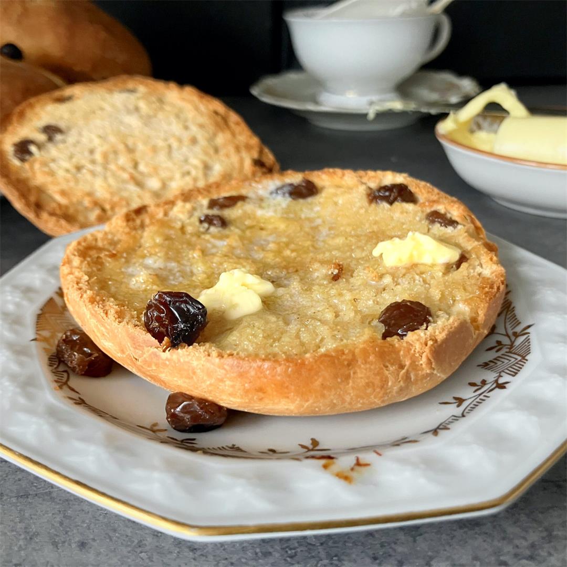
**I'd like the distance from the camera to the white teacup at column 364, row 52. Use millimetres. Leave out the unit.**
493

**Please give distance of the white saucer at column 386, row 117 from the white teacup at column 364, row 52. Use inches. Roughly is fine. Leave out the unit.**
2

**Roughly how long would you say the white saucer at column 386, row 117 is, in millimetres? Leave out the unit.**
126

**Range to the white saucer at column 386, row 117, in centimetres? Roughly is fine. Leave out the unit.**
53

